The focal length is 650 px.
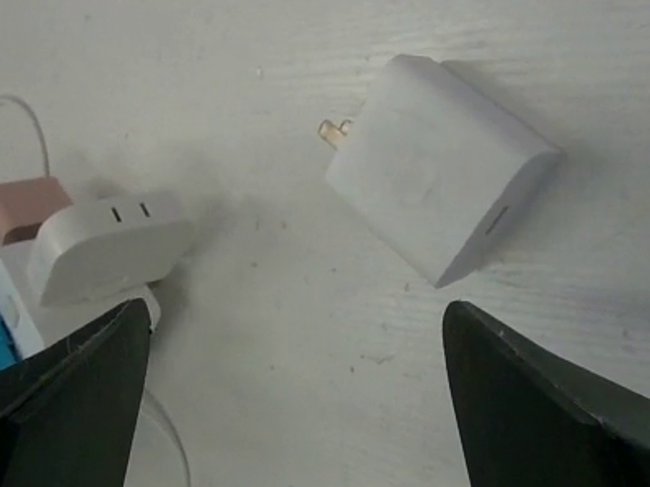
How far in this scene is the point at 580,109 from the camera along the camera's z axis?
0.656 feet

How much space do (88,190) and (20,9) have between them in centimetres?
12.3

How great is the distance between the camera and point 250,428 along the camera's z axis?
12.37 inches

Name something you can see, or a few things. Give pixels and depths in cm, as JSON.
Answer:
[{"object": "loose flat white square plug", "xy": [436, 163], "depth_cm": 19.8}]

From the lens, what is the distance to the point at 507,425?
4.10 inches

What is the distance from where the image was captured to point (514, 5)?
0.679 ft

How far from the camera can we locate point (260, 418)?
30.9cm

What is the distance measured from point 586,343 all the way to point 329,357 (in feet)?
0.351

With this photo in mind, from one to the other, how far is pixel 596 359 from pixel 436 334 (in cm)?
5.7

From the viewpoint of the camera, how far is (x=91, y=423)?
108 millimetres

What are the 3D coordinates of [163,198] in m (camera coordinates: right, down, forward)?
(-0.069, -0.019, 0.275)

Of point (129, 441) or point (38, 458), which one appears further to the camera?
point (129, 441)

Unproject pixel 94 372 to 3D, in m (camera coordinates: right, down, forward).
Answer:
(-0.039, 0.022, 0.109)

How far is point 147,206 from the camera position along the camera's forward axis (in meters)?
0.265

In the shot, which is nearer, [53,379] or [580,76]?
[53,379]

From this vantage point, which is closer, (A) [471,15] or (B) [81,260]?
(A) [471,15]

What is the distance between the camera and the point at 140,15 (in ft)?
1.040

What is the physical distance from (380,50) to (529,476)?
0.586 ft
